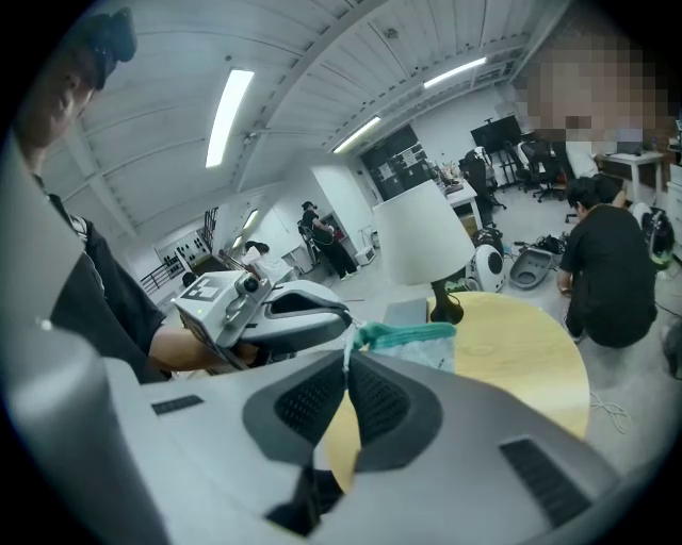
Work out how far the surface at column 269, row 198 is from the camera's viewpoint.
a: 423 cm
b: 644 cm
a
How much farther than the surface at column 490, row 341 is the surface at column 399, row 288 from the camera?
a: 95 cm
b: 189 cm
b
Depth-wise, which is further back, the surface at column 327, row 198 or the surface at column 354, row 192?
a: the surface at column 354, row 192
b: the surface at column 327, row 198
a
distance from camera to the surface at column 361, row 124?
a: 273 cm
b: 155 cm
a
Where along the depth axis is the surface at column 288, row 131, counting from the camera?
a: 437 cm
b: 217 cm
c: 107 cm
b
